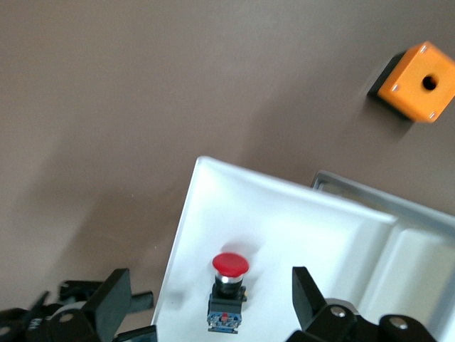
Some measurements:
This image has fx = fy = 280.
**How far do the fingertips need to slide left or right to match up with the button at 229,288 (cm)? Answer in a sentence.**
I'd say 1.2 cm right.

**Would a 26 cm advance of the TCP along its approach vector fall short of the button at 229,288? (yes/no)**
No.

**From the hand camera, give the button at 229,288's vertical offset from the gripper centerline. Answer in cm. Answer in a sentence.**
The button at 229,288 is 7.0 cm down.

